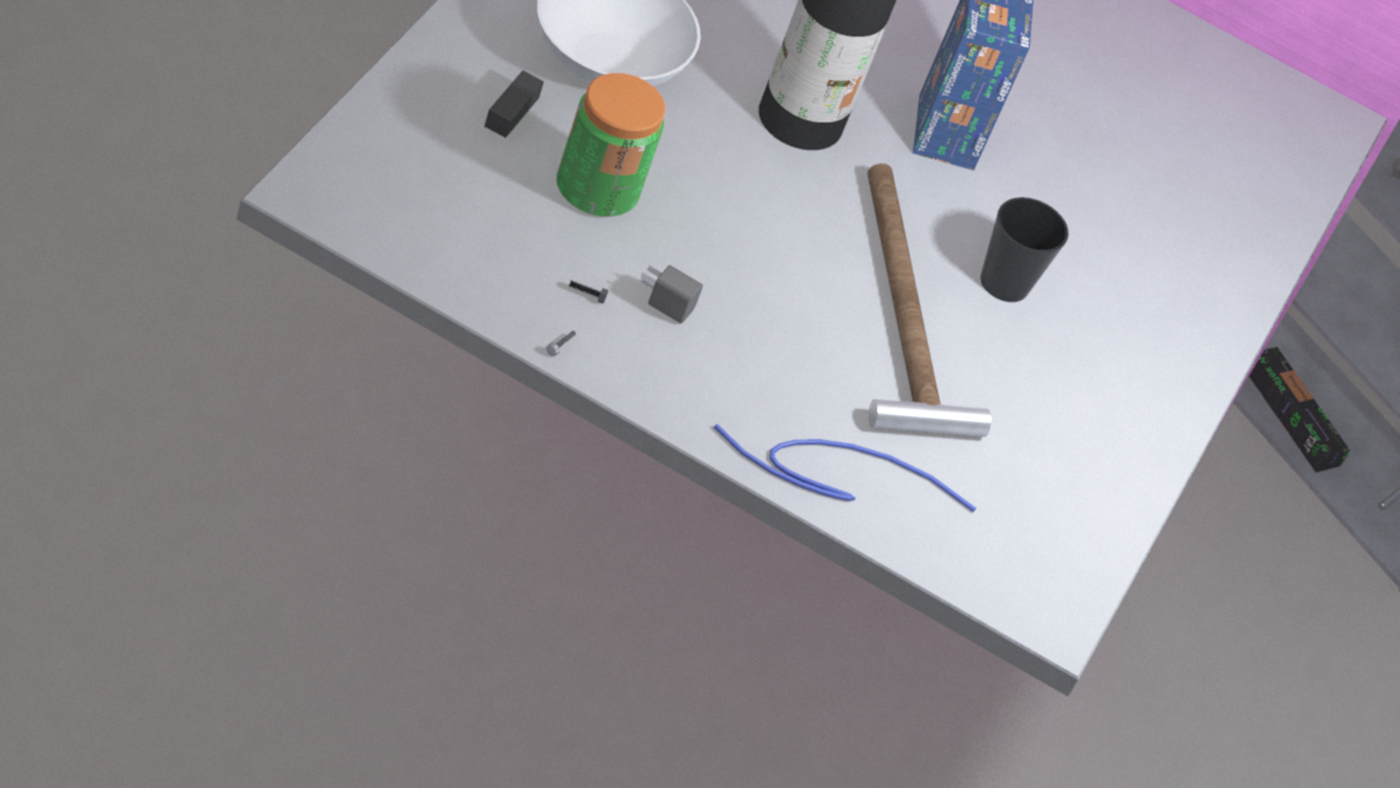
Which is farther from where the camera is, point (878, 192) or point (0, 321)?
point (0, 321)

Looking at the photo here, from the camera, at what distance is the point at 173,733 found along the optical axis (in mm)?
3542

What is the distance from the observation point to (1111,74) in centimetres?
330.4

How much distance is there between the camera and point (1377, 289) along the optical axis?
4223mm

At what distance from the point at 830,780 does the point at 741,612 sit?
0.25m

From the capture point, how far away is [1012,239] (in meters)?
2.98

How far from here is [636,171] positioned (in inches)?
115.45

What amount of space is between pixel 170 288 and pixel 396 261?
1165 millimetres

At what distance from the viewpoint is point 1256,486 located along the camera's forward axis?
13.882ft

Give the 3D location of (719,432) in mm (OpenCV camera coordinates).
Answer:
(18, 35, 2832)

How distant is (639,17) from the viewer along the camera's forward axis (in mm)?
3146

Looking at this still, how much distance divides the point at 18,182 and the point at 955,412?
1605 mm

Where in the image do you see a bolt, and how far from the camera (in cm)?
[590, 291], 289.8 cm

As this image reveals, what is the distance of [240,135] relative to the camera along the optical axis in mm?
4173

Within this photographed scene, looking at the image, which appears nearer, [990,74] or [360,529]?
[990,74]

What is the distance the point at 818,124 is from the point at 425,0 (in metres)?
1.47

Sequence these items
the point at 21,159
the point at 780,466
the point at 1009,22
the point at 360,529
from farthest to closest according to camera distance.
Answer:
the point at 21,159, the point at 360,529, the point at 1009,22, the point at 780,466

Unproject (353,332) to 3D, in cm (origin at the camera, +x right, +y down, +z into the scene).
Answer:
(-44.0, -7.8, 399.9)
